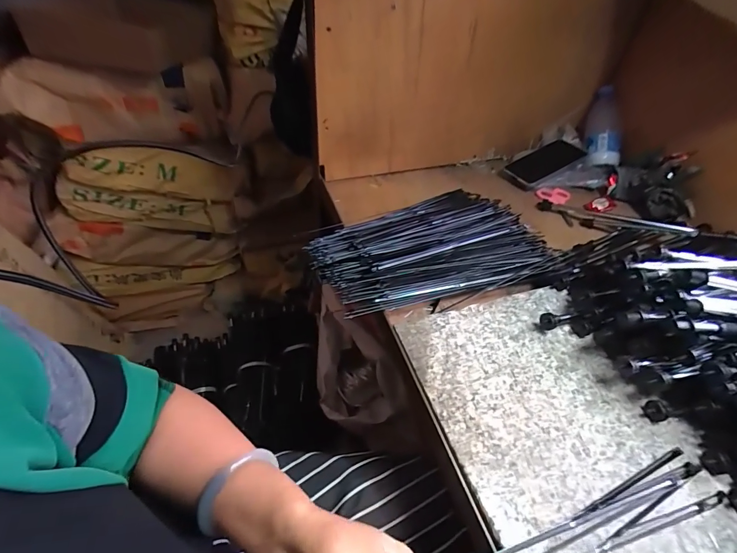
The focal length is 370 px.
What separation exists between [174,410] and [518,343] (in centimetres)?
36.3

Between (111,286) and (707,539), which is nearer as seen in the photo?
(707,539)

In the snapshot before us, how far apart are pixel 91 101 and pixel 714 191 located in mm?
1261

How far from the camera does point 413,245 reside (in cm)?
51.1

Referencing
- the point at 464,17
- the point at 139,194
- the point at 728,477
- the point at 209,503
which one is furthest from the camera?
the point at 139,194

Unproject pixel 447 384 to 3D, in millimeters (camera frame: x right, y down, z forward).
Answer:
(82, 112, 387)

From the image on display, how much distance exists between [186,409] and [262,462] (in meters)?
0.095

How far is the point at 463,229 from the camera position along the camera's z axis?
21.25 inches

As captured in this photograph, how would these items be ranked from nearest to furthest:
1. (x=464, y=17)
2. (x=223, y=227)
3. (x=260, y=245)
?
(x=464, y=17), (x=223, y=227), (x=260, y=245)

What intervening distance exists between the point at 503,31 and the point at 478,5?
64 millimetres

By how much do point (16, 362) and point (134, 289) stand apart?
1.296 m

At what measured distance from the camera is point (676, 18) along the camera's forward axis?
639 millimetres

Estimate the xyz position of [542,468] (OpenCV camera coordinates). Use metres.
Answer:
(0.155, 0.171, 0.332)

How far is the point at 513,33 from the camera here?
572 mm

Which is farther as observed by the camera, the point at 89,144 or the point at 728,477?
the point at 89,144

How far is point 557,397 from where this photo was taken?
0.383 metres

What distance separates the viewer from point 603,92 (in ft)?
2.361

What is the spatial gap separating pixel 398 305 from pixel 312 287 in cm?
55.6

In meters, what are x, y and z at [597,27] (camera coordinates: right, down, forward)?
(0.379, -0.413, 0.619)

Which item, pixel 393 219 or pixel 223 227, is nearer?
pixel 393 219

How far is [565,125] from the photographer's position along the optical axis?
78.9 cm

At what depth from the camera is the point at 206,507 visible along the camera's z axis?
0.286m

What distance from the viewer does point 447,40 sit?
1.856 feet
